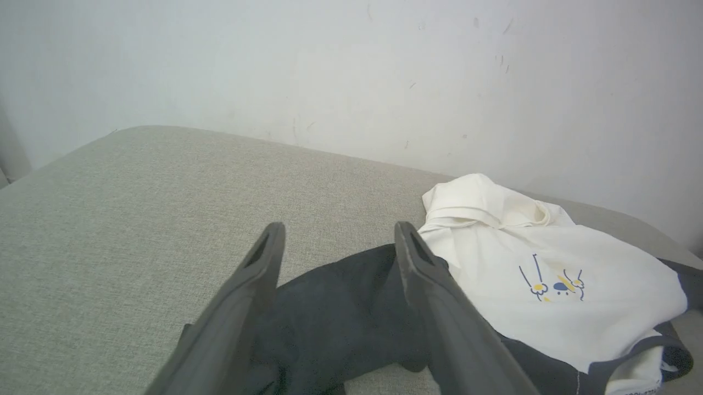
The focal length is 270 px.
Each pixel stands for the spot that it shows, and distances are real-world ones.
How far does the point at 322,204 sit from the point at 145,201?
187mm

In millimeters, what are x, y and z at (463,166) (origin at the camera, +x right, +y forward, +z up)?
(280, 668, 59)

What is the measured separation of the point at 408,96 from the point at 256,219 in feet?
1.458

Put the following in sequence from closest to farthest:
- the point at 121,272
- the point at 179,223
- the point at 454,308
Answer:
the point at 454,308 → the point at 121,272 → the point at 179,223

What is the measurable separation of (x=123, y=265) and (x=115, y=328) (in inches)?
2.20

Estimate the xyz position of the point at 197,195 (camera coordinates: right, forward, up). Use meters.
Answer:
(-0.170, 0.300, -0.005)

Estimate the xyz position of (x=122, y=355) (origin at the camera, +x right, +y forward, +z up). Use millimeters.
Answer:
(-145, 165, -106)

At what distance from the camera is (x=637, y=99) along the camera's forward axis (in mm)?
567

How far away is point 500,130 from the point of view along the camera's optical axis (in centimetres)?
61.8

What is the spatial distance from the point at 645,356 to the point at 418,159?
507 millimetres

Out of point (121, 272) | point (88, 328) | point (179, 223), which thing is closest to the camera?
point (88, 328)

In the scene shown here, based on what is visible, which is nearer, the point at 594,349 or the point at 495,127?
the point at 594,349

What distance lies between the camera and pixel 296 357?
0.547ft

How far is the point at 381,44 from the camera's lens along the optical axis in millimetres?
532

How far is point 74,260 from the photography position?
8.25 inches

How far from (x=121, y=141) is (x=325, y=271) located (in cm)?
40.4

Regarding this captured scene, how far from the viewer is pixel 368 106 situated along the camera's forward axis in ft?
1.964

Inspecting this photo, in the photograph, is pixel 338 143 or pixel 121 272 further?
pixel 338 143

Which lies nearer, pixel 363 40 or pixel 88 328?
pixel 88 328

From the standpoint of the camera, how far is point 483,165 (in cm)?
66.6

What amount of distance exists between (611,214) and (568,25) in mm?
372

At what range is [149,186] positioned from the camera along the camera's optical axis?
0.303 metres

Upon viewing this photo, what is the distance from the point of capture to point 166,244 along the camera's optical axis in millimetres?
235
